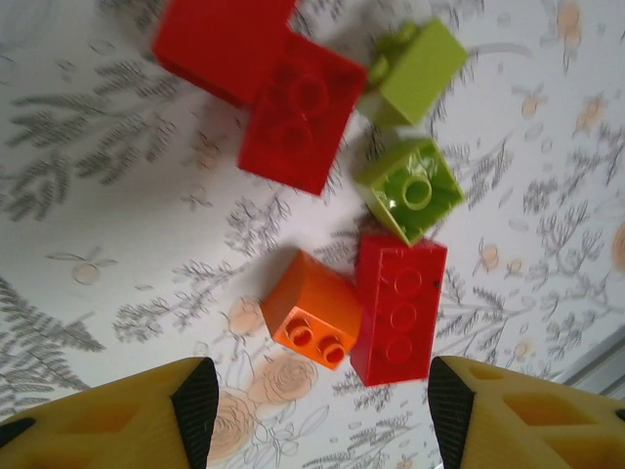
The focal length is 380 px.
Does the orange brick at pixel (311, 311) exceed the width that fits between gripper fingers opened to 0.02m? Yes.
Quick one: in the image, is the loose legos at pixel (410, 186) right of the orange brick at pixel (311, 311) or left of it? Right.
Regarding the picture, is the long red brick at pixel (397, 305) down or up from the loose legos at pixel (410, 186)? Down.
With the loose legos at pixel (410, 186) as the fixed target, is the orange brick at pixel (311, 311) moved down or up in the image? Up.
